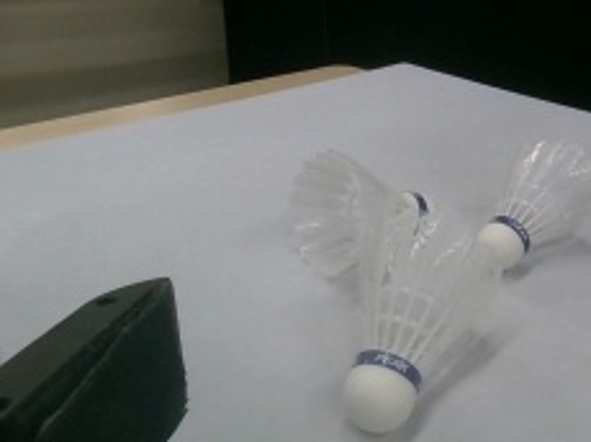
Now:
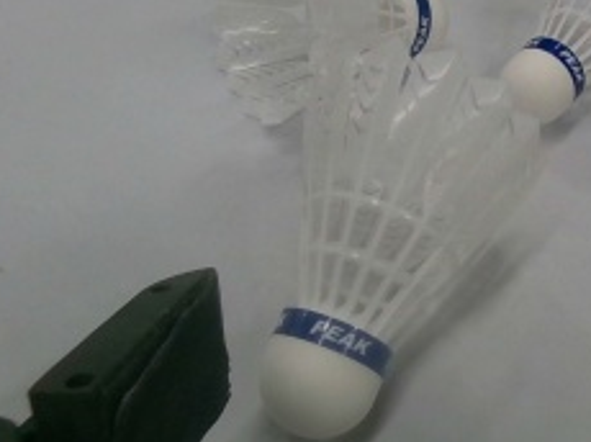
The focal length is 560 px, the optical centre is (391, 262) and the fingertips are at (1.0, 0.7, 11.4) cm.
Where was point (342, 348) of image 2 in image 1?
[394, 367]
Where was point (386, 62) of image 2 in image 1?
[405, 221]
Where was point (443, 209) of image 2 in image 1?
[443, 293]
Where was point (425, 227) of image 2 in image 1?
[434, 302]
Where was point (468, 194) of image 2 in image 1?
[458, 286]
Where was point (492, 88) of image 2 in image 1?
[464, 230]
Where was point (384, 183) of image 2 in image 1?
[410, 280]
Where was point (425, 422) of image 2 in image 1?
[448, 431]
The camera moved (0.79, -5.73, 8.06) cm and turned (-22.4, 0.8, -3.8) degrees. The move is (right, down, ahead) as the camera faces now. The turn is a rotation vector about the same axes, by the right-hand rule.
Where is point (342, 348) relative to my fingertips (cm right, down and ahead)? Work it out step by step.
In image 1: (394, 367)
Lens distortion: small
With the camera's turn undone = (394, 367) rotated by (22.4, -0.8, 3.8) degrees = (386, 145)
Disparity in y = 145 - 348 = -203 px
Pixels from centre = 145 - 262 = -117 px
Depth = (focal length * move down - pixels from centre * move ahead) / disparity = (560 * (-5.73) - (-117) * 8.06) / (-203) = (-3208.8 - (-943.02)) / (-203) = -2265.78 / (-203) = 11.2 cm
Right of the camera = (x - centre x) * depth / focal length = (342 - 391) * 11.2 / 560 = -1.0 cm
Down from the camera = (y - centre y) * depth / focal length = (348 - 262) * 11.2 / 560 = 1.7 cm
From the fingertips = (right, down, depth) - fingertips = (-1.0, 1.7, 11.2) - (1.0, 0.7, 11.4) = (-2.0, 1.0, -0.2) cm
Would closing now pinch that exact spot? yes
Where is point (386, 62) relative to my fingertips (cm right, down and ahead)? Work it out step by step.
In image 1: (405, 221)
Lens distortion: small
With the camera's turn undone = (405, 221) rotated by (22.4, -0.8, 3.8) degrees = (409, -17)
Disparity in y = -17 - 62 = -79 px
Pixels from centre = -17 - 262 = -279 px
Depth = (focal length * move down - pixels from centre * move ahead) / disparity = (560 * (-5.73) - (-279) * 8.06) / (-79) = (-3208.8 - (-2248.74)) / (-79) = -960.06 / (-79) = 12.2 cm
Right of the camera = (x - centre x) * depth / focal length = (386 - 391) * 12.2 / 560 = -0.1 cm
Down from the camera = (y - centre y) * depth / focal length = (62 - 262) * 12.2 / 560 = -4.4 cm
From the fingertips = (right, down, depth) - fingertips = (-0.1, -4.4, 12.2) - (1.0, 0.7, 11.4) = (-1.1, -5.1, 0.8) cm
Would closing now pinch that exact spot? no
